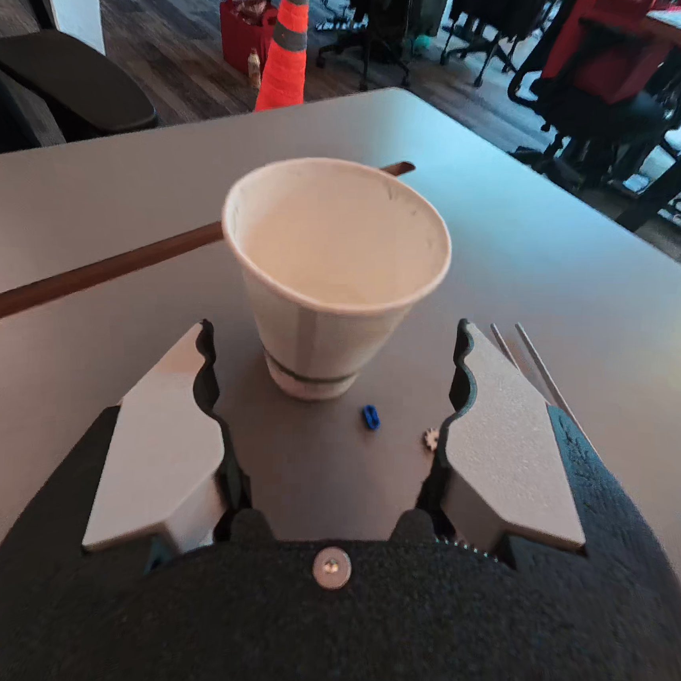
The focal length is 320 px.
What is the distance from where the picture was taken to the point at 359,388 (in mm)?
211

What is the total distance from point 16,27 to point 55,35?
2525 mm

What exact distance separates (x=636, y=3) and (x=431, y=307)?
5.274 feet

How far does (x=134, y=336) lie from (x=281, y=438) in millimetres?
115

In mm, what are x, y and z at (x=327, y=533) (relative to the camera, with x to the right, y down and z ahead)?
(-7, 99, 163)

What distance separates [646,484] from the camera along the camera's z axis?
20.8cm

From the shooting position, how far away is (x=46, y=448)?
0.162 metres

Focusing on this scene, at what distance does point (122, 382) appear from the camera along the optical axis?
0.611 feet

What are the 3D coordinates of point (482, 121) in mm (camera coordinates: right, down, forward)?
(977, -1508, 2235)

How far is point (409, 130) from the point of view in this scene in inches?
16.86

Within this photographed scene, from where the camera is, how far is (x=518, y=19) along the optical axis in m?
2.203

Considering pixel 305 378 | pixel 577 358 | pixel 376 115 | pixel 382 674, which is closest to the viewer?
pixel 382 674

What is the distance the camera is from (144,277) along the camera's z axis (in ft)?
0.750

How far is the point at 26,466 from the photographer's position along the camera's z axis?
156 millimetres

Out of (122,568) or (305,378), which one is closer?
(122,568)

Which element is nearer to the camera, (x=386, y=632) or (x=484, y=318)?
(x=386, y=632)

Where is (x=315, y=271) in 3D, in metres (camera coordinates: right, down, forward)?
(-0.013, -0.036, 0.165)

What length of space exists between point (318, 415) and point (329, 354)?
0.073 metres

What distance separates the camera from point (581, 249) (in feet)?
1.128

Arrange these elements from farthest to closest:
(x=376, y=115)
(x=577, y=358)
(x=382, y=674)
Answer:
1. (x=376, y=115)
2. (x=577, y=358)
3. (x=382, y=674)

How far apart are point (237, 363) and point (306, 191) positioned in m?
0.113

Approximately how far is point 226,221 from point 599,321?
0.321 metres

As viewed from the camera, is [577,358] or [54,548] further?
[577,358]
